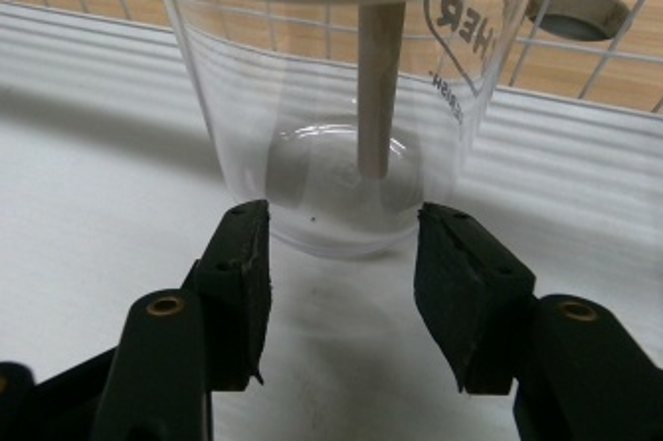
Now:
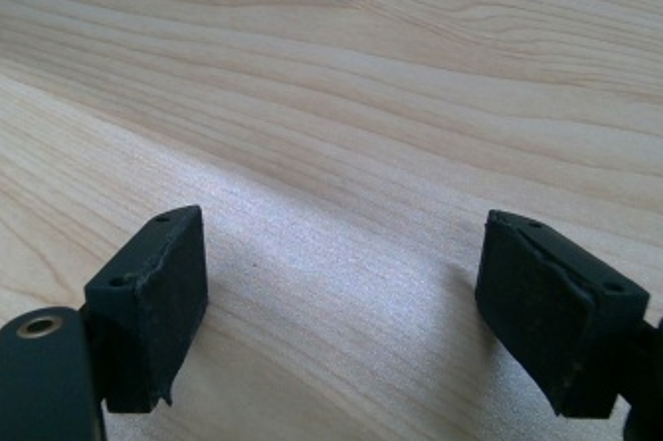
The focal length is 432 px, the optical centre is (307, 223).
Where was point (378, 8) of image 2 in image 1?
out of view
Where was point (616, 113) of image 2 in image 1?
out of view
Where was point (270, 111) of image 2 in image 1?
out of view
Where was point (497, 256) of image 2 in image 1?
on the gripper
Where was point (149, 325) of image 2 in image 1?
on the gripper
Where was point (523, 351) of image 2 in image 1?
on the gripper
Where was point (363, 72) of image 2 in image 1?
out of view
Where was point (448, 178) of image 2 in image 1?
out of view
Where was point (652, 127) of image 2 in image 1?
out of view
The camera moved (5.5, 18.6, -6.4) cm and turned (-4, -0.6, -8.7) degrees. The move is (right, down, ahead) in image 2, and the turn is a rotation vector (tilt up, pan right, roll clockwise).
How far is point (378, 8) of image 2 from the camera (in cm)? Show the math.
Match in image 1: out of view, so can't triangulate
Estimated depth ~ 15.8 cm
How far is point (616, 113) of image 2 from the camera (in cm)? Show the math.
Match in image 1: out of view, so can't triangulate
Estimated depth ~ 13.5 cm
